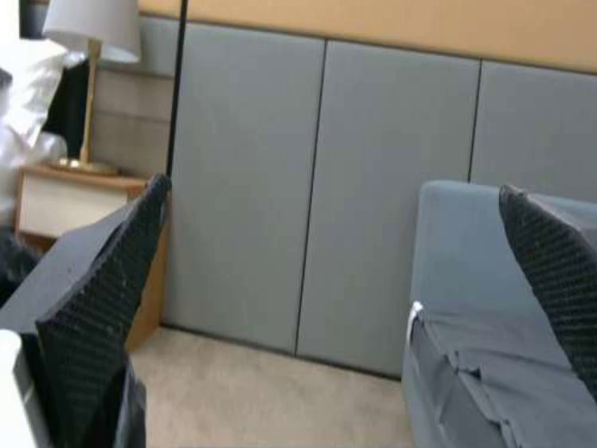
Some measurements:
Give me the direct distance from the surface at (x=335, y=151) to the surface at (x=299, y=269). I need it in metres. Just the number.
0.34
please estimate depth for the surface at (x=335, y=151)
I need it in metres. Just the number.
1.38
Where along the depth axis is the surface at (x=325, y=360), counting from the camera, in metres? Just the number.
1.43
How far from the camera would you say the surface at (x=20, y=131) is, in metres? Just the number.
1.24
